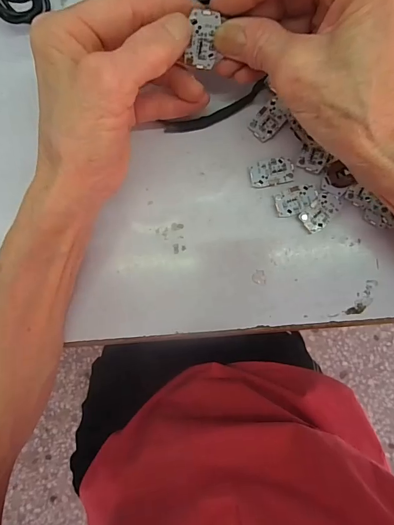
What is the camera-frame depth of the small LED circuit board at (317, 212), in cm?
24.3
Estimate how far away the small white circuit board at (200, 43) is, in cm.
19.8
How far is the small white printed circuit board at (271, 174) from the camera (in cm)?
24.4
